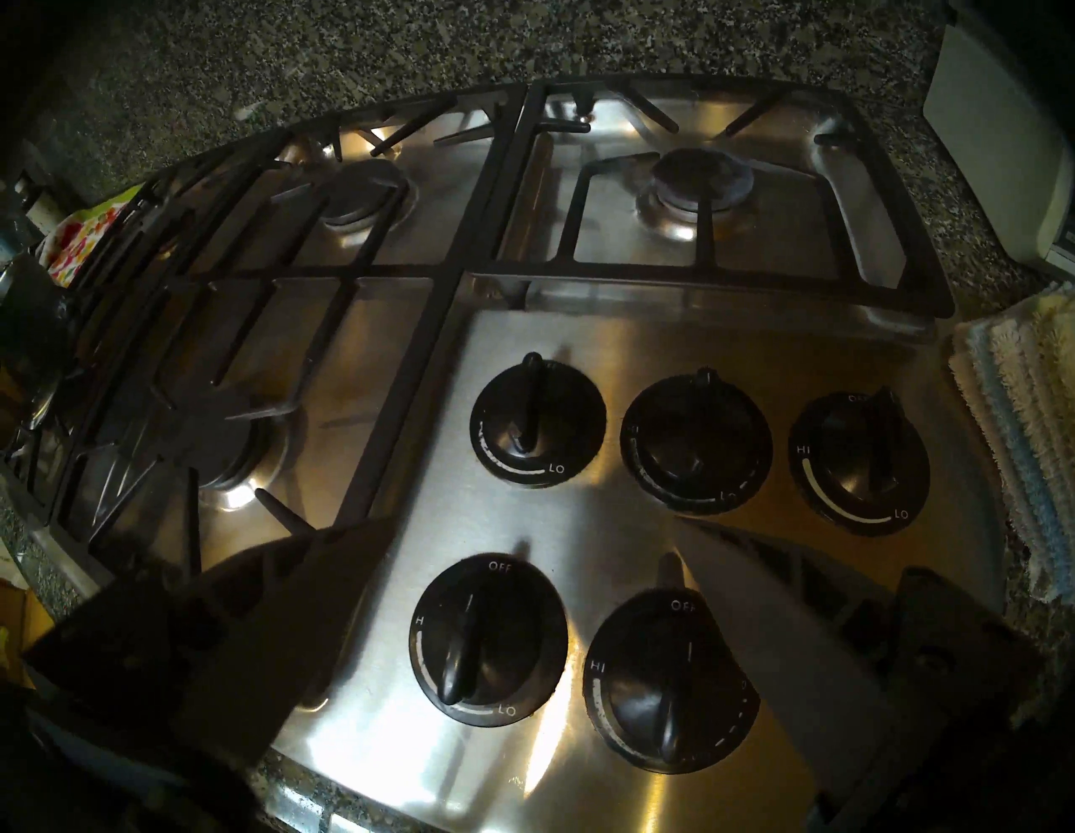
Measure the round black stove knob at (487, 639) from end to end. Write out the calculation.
Real size ≈ 6.8 cm
Opposite edges: (479, 555), (496, 725)
Apparent size = √((496 − 479)² + (725 − 555)²) = 171 px
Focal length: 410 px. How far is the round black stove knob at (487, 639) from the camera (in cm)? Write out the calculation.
Depth = focal length × real size ÷ apparent size = 410 × 6.8 ÷ 171 = 16.3 cm
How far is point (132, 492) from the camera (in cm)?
21.4
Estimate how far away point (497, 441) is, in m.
0.196
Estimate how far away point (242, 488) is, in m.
0.244
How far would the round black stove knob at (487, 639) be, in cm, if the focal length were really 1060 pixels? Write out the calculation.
Depth = focal length × real size ÷ apparent size = 1060 × 6.8 ÷ 171 = 42.2 cm
